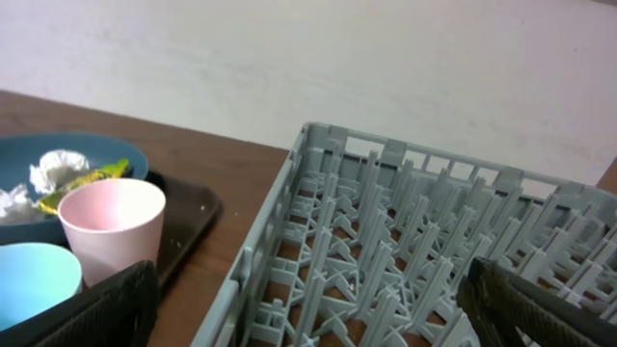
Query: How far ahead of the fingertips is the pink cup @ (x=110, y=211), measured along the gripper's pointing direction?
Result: approximately 172mm
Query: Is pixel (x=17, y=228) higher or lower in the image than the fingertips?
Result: higher
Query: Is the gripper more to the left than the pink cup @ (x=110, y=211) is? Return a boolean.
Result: false
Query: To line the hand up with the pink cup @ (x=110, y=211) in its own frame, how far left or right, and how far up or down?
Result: left: 181mm and down: 81mm
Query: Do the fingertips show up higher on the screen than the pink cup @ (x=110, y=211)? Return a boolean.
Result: false
